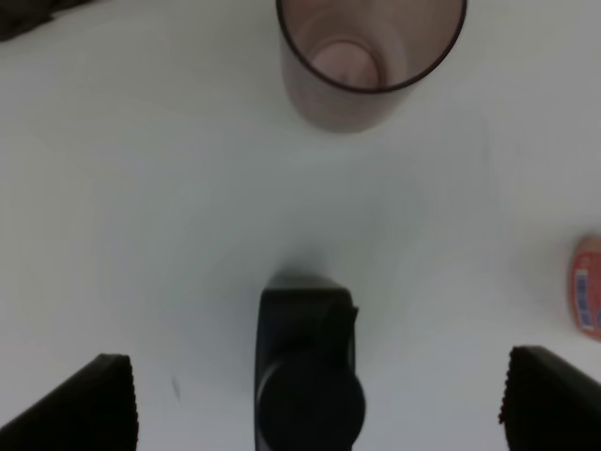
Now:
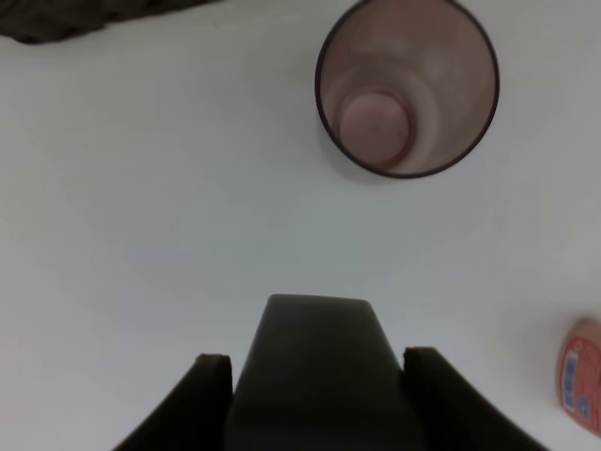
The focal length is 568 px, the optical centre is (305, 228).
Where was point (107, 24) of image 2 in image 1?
[55, 14]
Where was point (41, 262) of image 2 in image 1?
[23, 268]
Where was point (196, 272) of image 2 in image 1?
[186, 253]
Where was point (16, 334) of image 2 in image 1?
[8, 347]
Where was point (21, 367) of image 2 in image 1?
[18, 382]
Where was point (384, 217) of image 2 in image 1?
[368, 165]
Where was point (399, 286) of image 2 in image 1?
[395, 233]
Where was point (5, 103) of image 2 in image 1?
out of view
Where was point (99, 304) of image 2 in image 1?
[90, 302]
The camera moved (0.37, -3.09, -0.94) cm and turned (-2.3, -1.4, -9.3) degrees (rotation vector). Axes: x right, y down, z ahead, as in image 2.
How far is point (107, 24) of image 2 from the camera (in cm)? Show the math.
Same point in image 1: (55, 14)
Lens distortion: small
With the camera's turn undone = (55, 14) rotated by (2.3, 1.4, 9.3) degrees = (107, -47)
Shift in y = -47 - 24 = -71 px
Pixels from centre = -47 - 228 = -275 px
Depth = (focal length * move down - pixels from centre * move ahead) / shift = (568 * (-3.09) - (-275) * (-0.94)) / (-71) = (-1755.12 - 258.5) / (-71) = -2013.62 / (-71) = 28.4 cm
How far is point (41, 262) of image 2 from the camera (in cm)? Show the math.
Same point in image 1: (23, 268)
Lens distortion: small
With the camera's turn undone = (23, 268) rotated by (2.3, 1.4, 9.3) degrees = (39, 201)
Shift in y = 201 - 262 = -61 px
Pixels from centre = 201 - 228 = -27 px
Depth = (focal length * move down - pixels from centre * move ahead) / shift = (568 * (-3.09) - (-27) * (-0.94)) / (-61) = (-1755.12 - 25.38) / (-61) = -1780.5 / (-61) = 29.2 cm
